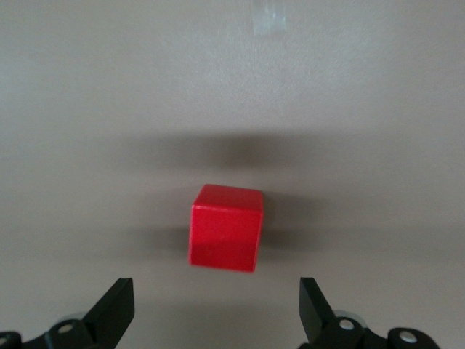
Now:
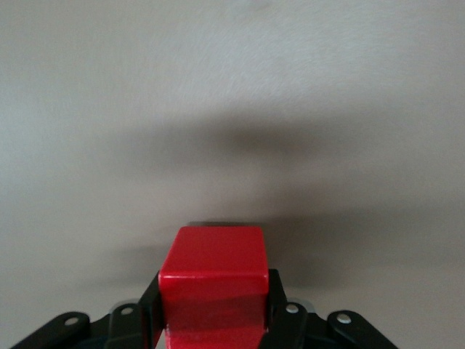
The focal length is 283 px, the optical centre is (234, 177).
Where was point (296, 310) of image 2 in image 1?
on the gripper
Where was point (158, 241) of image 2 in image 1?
[165, 187]
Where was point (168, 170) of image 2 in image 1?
[185, 133]
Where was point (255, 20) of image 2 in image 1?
[272, 39]
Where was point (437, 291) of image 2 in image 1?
[360, 258]
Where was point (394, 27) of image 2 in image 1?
[362, 66]
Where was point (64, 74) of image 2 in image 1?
[122, 44]
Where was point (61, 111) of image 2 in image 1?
[112, 71]
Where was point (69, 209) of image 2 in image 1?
[99, 149]
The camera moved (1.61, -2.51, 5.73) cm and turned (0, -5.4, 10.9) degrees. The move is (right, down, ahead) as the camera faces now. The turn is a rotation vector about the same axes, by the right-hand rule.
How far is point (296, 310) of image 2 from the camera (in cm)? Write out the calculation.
In image 1: it moves with the camera, so can't triangulate
Depth by eye ≈ 11.4 cm
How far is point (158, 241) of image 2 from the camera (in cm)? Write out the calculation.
In image 1: (165, 187)
Lens distortion: small
Without the rotation = (165, 187) rotated by (0, 5.4, -10.9) degrees = (196, 197)
Parallax in y = 197 − 241 = -44 px
Pixels from centre = 197 − 177 = 20 px
Depth = (focal length × move down − pixels from centre × move ahead) / parallax = (283 × (-2.51) − 20 × 5.73) / (-44) = (-710.33 − 114.6) / (-44) = -824.93 / (-44) = 18.7 cm
